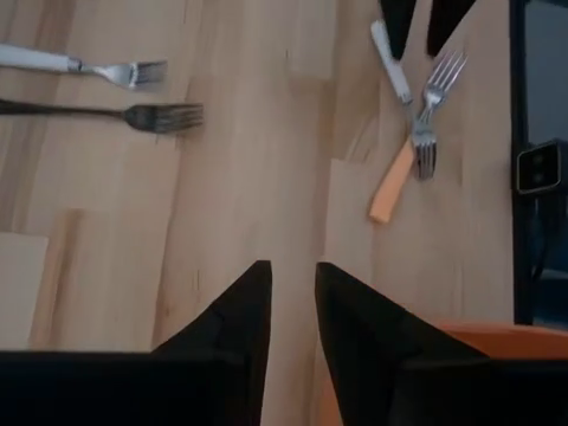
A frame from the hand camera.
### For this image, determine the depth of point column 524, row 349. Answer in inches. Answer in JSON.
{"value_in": 10.2}

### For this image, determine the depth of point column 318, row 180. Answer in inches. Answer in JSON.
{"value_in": 14.3}

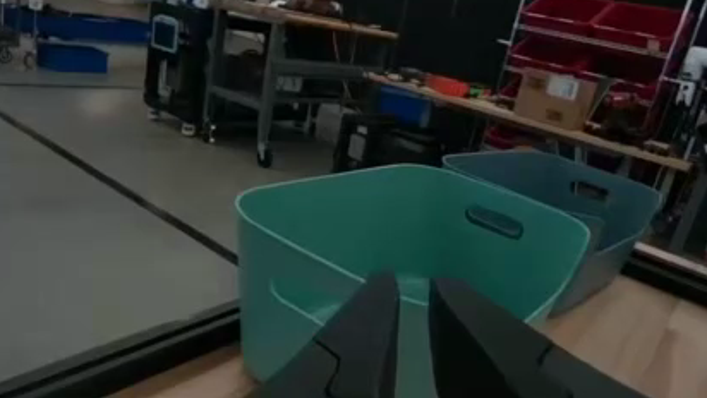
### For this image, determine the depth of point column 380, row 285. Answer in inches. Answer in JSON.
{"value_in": 3.8}

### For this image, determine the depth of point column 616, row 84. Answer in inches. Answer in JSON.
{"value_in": 138.9}

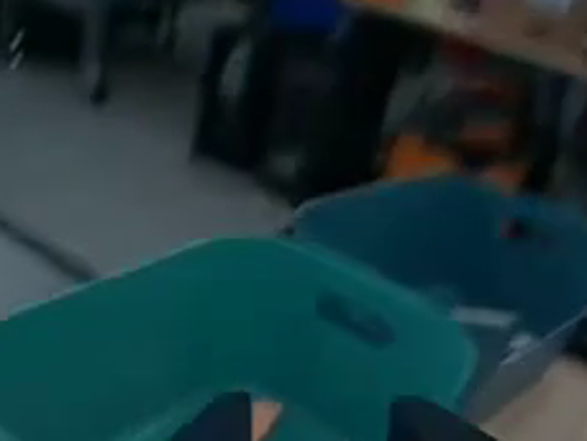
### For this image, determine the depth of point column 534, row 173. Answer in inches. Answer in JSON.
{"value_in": 115.1}

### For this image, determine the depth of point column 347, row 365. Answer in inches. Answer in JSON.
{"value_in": 21.8}

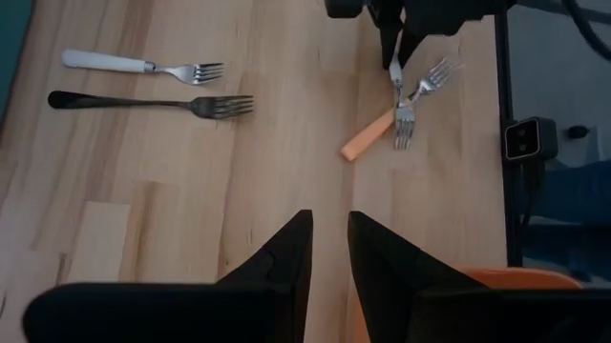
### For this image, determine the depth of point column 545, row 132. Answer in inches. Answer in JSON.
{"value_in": 13.8}

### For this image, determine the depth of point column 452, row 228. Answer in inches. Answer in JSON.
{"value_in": 14.5}

